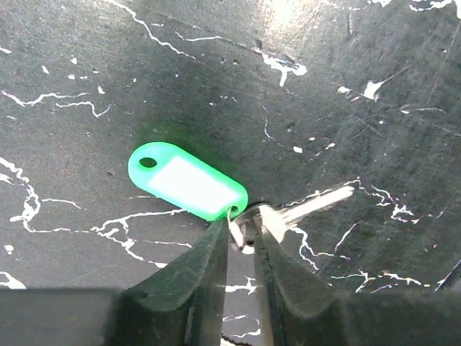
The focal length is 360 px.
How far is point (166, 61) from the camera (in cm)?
11.3
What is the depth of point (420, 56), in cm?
12.5
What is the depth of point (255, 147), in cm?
13.3
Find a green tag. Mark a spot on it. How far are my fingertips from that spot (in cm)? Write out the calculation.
Where the fingertips would meet: pixel (237, 230), depth ≈ 14.9 cm
Green tag: pixel (166, 171), depth ≈ 12.4 cm
Forward = object depth − fingertip depth = 12.4 − 14.9 = -2.5 cm
Right of the fingertips ≈ -2.4 cm
Down from the fingertips ≈ -2.4 cm
Straight-line distance = √(forward² + right² + down²) = √((-2.5)² + (-2.4)² + (-2.4)²) = 4.2 cm
